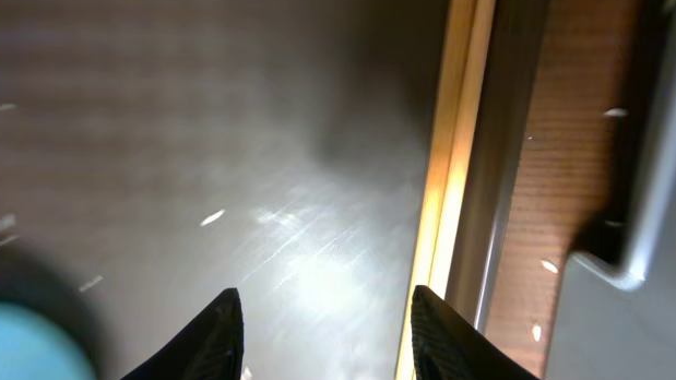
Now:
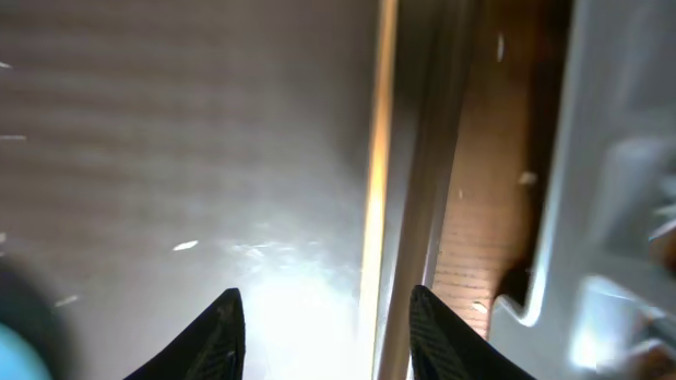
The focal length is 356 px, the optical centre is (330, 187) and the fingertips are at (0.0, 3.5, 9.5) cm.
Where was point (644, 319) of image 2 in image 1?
out of view
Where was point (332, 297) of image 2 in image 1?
[380, 266]
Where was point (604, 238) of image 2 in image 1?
out of view
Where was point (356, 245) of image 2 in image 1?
[411, 204]
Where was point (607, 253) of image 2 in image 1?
out of view
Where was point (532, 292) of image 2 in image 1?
[632, 252]
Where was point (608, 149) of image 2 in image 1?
out of view
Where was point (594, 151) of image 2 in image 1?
out of view
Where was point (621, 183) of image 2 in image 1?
out of view
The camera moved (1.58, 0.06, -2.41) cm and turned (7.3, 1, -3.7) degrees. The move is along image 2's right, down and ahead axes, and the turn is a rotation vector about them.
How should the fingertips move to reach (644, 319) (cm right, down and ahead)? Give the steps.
Match in image 1: out of view, so can't triangulate
Estimated depth ≈ 15.3 cm
Right of the camera ≈ 13.7 cm
Down from the camera ≈ 5.8 cm
Offset = (right, down, depth) - fingertips = (13.7, 5.8, 15.3) - (0.0, 3.5, 9.5) = (13.7, 2.3, 5.8) cm
Would closing now pinch that exact spot? no
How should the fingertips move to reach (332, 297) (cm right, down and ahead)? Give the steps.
Match in image 1: (380, 266)
Lens distortion: small
Corrected for the turn = (380, 266) rotated by (-7.3, -1, 3.7) degrees = (369, 318)
Disparity in x = 369 - 332 = 37 px
Pixels from centre = 369 - 330 = 39 px
Depth = (focal length * move right - pixels from centre * move ahead) / disparity = (356 * 1.58 - 39 * (-2.41)) / 37 = (562.48 - (-93.99)) / 37 = 656.47 / 37 = 17.7 cm
Right of the camera = (x - centre x) * depth / focal length = (332 - 330) * 17.7 / 356 = 0.1 cm
Down from the camera = (y - centre y) * depth / focal length = (297 - 187) * 17.7 / 356 = 5.5 cm
Offset = (right, down, depth) - fingertips = (0.1, 5.5, 17.7) - (0.0, 3.5, 9.5) = (0.1, 2.0, 8.2) cm
Would closing now pinch that exact spot? no
